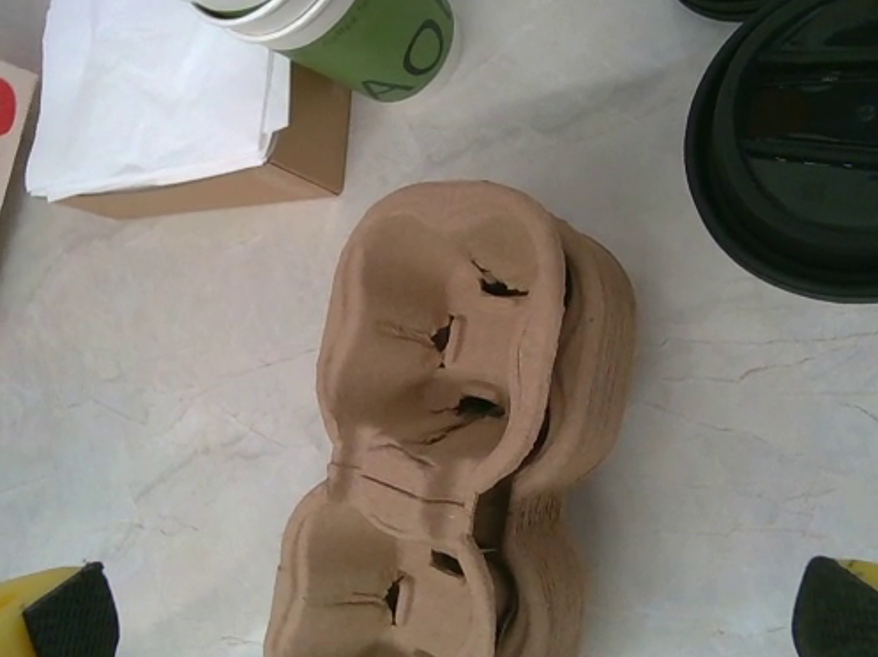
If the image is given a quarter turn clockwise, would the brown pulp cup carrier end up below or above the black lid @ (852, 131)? above
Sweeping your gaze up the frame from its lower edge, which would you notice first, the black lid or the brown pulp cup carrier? the brown pulp cup carrier
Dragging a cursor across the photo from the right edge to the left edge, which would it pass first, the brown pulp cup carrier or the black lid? the black lid
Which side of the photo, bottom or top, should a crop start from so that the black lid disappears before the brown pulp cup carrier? top
